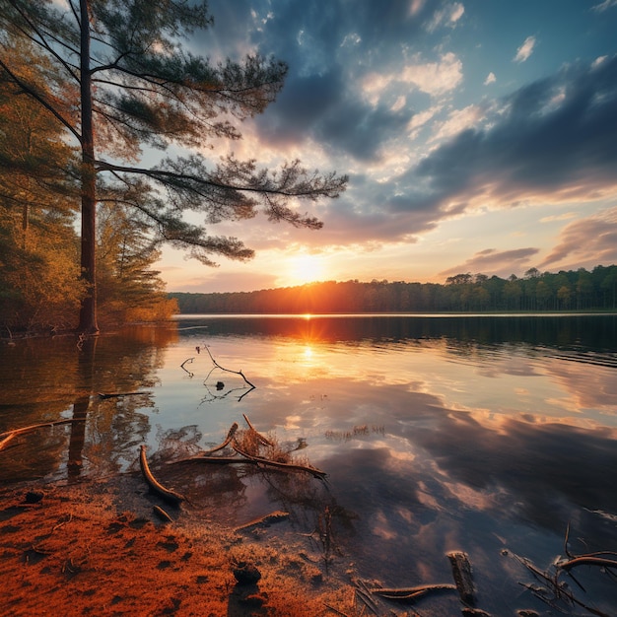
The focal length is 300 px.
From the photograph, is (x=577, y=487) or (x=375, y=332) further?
(x=375, y=332)

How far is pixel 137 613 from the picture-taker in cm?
233

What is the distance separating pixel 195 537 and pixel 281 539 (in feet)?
3.20

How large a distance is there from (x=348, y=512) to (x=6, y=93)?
2545 cm

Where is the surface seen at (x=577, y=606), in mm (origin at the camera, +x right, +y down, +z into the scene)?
(2524, 2802, 2828)

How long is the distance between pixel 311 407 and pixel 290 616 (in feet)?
22.3

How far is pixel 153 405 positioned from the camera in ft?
28.8

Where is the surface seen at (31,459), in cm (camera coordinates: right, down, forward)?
(-479, 261, 520)

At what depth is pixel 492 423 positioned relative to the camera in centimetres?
825

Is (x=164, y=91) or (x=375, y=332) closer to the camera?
(x=164, y=91)

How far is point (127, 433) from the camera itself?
21.7 ft

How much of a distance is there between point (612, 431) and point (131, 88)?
28044 millimetres

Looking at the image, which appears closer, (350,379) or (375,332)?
(350,379)

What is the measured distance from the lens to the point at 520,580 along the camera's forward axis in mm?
3137

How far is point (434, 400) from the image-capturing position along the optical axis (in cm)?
1028

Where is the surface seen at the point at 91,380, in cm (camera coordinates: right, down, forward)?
(-789, 263, 1093)

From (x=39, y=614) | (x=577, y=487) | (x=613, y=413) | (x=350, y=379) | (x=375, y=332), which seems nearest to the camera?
(x=39, y=614)

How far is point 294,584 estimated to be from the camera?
285 centimetres

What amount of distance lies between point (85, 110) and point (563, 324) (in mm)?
67769

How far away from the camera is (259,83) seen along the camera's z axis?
17.0 m

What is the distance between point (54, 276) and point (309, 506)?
22629 millimetres

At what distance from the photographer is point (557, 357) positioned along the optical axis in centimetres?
1938

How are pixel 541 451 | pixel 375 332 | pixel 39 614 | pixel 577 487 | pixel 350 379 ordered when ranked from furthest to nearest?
1. pixel 375 332
2. pixel 350 379
3. pixel 541 451
4. pixel 577 487
5. pixel 39 614
